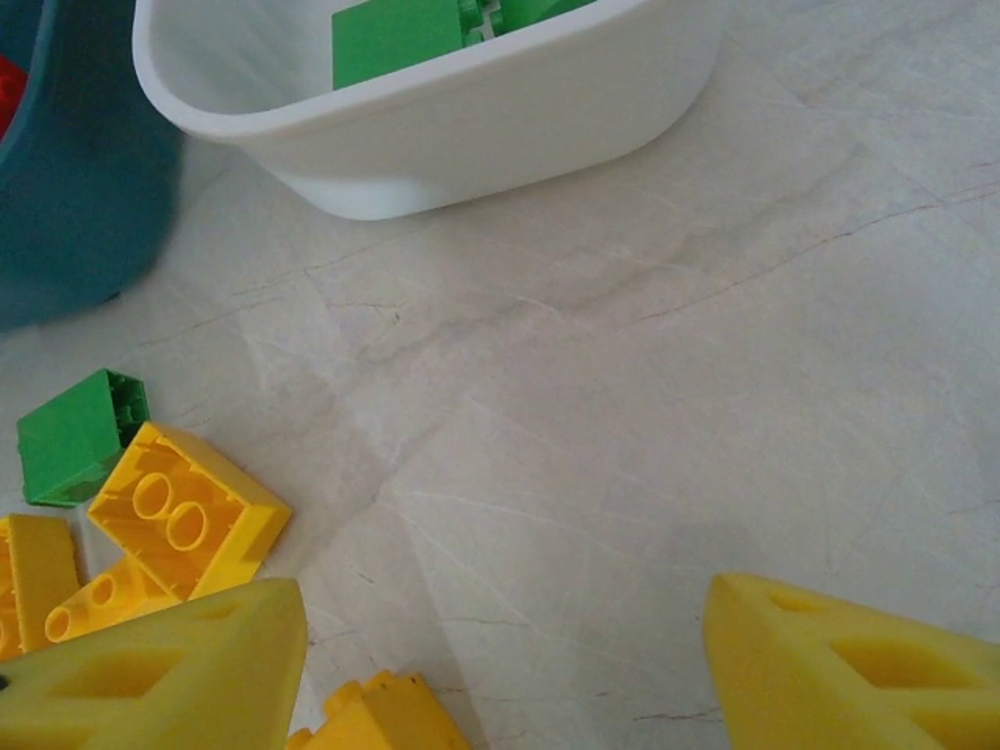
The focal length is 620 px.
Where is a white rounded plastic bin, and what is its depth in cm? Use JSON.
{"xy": [469, 149], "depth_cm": 15.9}
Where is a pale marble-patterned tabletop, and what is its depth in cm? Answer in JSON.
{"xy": [703, 391], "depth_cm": 15.8}
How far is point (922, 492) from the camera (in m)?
0.14
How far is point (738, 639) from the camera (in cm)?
8.1
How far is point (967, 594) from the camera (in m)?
0.13
